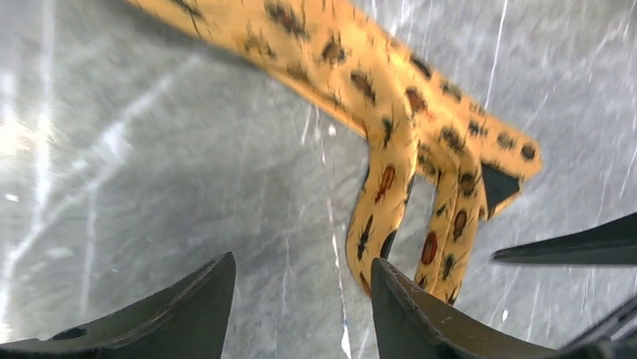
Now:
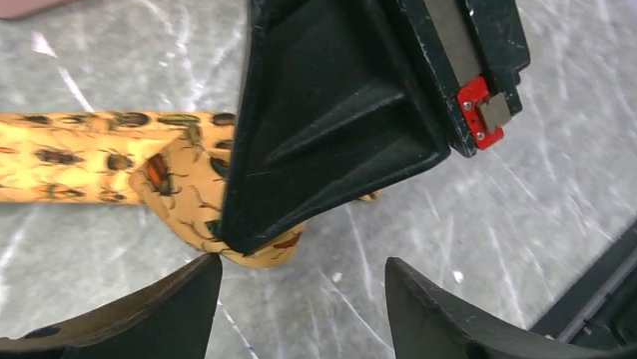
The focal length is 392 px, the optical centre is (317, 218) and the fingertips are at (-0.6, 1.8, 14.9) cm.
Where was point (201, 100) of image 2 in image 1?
[402, 28]
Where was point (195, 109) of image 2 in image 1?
[394, 35]
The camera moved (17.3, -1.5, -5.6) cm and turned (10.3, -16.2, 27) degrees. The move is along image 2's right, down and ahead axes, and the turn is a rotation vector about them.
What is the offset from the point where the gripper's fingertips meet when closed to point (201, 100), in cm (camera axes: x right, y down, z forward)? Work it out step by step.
Match in image 1: (402, 28)
Lens distortion: small
With the camera's turn undone = (402, 28) rotated by (-10.3, 16.2, -27) degrees = (429, 54)
Shift in x = 429 - 201 = 228 px
Pixels from centre = 429 - 317 = 112 px
Depth = (focal length * move right - pixels from centre * move ahead) / shift = (392 * 17.3 - 112 * (-5.6)) / 228 = (6781.6 - (-627.2)) / 228 = 7408.8 / 228 = 32.5 cm
Right of the camera = (x - centre x) * depth / focal length = (201 - 317) * 32.5 / 392 = -9.6 cm
Down from the camera = (y - centre y) * depth / focal length = (100 - 218) * 32.5 / 392 = -9.8 cm
Offset = (right, down, depth) - fingertips = (-9.6, -9.8, 32.5) - (-0.6, 1.8, 14.9) = (-9.0, -11.6, 17.6) cm
Would closing now pinch that exact spot? no
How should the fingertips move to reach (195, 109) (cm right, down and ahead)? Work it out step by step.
Match in image 1: (394, 35)
Lens distortion: small
With the camera's turn undone = (394, 35) rotated by (-10.3, 16.2, -27) degrees = (425, 64)
Shift in x = 425 - 195 = 230 px
Pixels from centre = 425 - 317 = 108 px
Depth = (focal length * move right - pixels from centre * move ahead) / shift = (392 * 17.3 - 108 * (-5.6)) / 230 = (6781.6 - (-604.8)) / 230 = 7386.4 / 230 = 32.1 cm
Right of the camera = (x - centre x) * depth / focal length = (195 - 317) * 32.1 / 392 = -10.0 cm
Down from the camera = (y - centre y) * depth / focal length = (109 - 218) * 32.1 / 392 = -8.9 cm
Offset = (right, down, depth) - fingertips = (-10.0, -8.9, 32.1) - (-0.6, 1.8, 14.9) = (-9.4, -10.7, 17.2) cm
Would closing now pinch that exact spot? no
